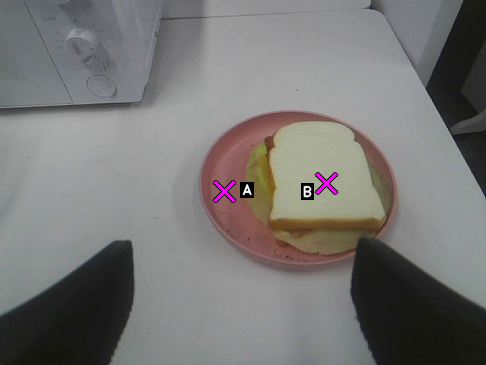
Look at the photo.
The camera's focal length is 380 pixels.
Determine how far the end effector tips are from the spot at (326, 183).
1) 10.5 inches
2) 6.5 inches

1

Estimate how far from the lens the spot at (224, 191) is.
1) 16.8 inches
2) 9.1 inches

1

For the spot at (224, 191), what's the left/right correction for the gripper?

left: 0.6 inches

